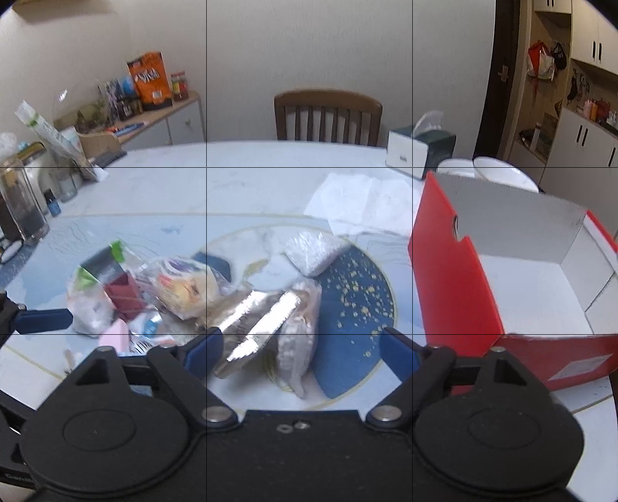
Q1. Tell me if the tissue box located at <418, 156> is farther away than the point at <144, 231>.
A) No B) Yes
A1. B

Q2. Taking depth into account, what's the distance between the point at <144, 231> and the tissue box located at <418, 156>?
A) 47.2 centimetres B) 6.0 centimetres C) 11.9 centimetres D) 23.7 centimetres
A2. A

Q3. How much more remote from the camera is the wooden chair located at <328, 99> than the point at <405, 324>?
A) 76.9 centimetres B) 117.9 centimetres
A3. A

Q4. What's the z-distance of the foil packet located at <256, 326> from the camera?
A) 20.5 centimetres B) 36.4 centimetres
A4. A

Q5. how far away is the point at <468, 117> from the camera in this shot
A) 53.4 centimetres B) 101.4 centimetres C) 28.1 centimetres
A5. B

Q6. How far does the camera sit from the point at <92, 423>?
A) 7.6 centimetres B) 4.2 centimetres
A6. B

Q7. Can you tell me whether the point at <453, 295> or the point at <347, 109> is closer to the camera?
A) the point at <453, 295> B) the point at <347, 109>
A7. A

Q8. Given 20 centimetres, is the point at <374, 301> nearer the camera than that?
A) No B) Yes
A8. A

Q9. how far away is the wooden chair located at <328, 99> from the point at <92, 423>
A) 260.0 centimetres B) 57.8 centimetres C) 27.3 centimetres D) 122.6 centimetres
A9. D

